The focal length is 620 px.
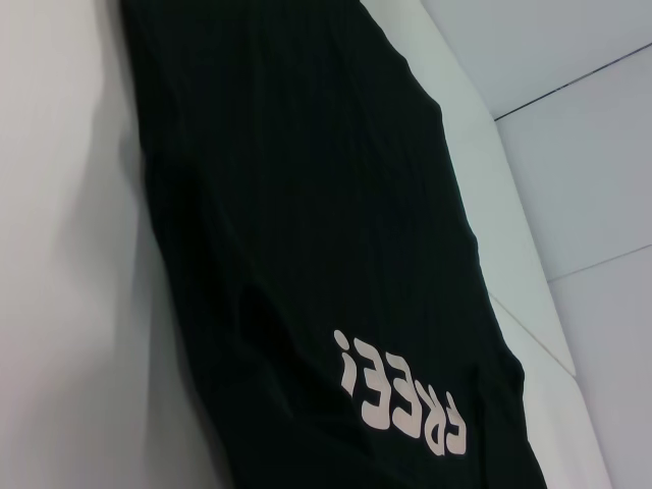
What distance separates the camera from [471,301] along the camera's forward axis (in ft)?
2.009

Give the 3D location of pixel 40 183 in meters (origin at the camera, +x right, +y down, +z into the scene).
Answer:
(-0.098, -0.023, 0.221)

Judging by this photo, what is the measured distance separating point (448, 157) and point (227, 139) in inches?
19.00

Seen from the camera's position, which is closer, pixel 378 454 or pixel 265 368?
pixel 265 368

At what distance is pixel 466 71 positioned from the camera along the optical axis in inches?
45.61

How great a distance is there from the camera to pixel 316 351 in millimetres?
328

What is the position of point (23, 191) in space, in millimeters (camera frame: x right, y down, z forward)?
(-101, -20, 214)

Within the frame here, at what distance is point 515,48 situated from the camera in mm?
1127

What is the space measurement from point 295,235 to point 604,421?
2.539 feet

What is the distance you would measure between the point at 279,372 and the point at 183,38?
186mm

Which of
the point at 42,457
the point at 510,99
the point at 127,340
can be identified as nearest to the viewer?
the point at 42,457

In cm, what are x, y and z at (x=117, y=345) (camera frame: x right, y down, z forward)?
(-7.2, 3.5, 22.3)

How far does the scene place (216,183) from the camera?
303 mm

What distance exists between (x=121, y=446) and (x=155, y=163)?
0.403ft

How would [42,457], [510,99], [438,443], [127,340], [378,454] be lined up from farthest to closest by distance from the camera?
[510,99] > [438,443] > [378,454] > [127,340] > [42,457]

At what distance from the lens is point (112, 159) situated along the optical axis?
0.258m

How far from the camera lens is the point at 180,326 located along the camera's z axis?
254mm

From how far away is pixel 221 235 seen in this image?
0.902 feet

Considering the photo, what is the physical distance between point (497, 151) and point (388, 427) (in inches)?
34.76

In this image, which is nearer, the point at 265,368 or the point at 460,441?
the point at 265,368

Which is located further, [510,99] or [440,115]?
[510,99]

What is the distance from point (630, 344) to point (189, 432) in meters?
0.894

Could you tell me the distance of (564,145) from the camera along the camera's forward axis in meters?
1.159
